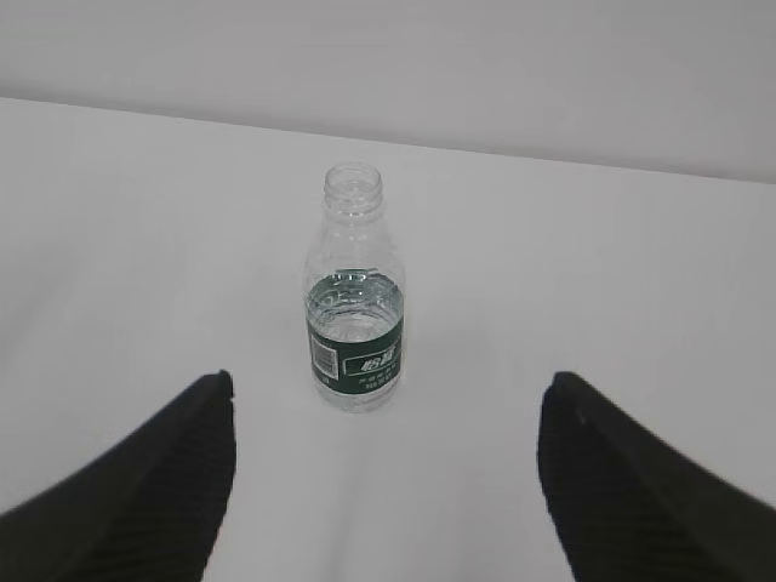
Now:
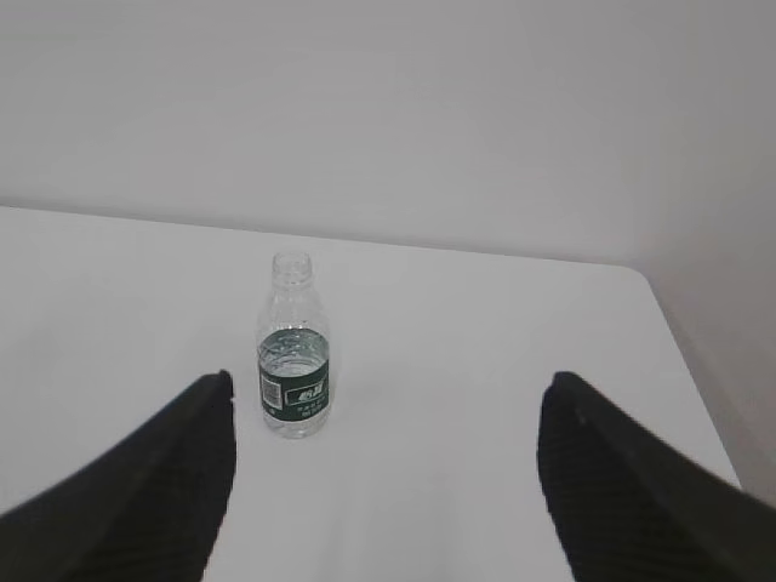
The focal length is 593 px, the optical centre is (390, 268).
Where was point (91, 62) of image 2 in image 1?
out of view
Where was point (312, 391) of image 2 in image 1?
[379, 359]
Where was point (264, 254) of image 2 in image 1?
[320, 165]
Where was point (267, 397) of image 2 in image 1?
[320, 363]
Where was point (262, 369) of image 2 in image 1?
[312, 328]
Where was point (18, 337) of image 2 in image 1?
[23, 264]
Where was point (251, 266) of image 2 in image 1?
[303, 180]
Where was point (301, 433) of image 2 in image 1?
[364, 406]
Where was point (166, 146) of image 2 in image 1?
[198, 24]
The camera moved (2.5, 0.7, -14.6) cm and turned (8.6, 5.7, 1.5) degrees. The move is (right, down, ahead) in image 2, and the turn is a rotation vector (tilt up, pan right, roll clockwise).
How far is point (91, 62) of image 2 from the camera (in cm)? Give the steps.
Same point in image 1: out of view, so can't triangulate
Depth by eye: about 68.6 cm
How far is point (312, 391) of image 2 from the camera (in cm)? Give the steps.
Same point in image 1: (379, 359)
Lens distortion: small
Corrected for the turn = (379, 359) rotated by (-8.6, -5.7, -1.5) degrees = (322, 455)
Disparity in y = 455 - 391 = 64 px
Pixels from centre = 455 - 268 = 187 px
Depth = (focal length * move down - pixels from centre * move ahead) / disparity = (593 * 0.7 - 187 * (-14.6)) / 64 = (415.1 - (-2730.2)) / 64 = 3145.3 / 64 = 49.1 cm
